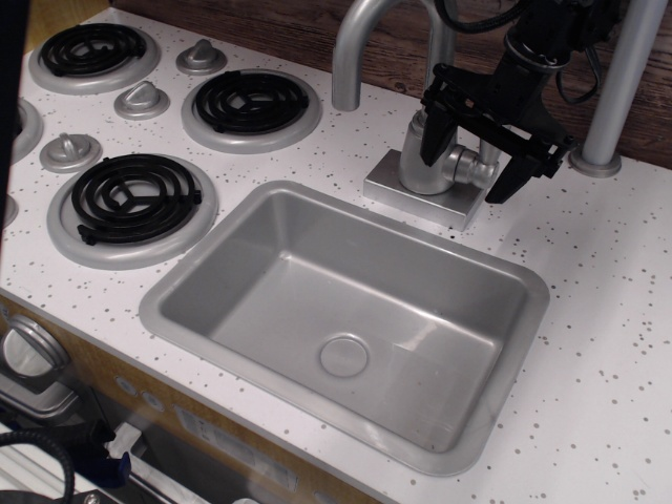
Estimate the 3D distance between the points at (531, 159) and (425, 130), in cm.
7.3
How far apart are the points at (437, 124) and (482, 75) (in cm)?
4.3
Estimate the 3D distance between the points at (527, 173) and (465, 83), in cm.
7.0
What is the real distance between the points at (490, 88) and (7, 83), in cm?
31.7
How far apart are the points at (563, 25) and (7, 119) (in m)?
0.30
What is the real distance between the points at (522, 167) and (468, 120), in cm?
4.7
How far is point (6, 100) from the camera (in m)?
0.13
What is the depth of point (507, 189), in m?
0.43
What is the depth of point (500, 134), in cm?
41.5
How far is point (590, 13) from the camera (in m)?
0.33
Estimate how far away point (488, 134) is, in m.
0.42
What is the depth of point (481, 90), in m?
0.41
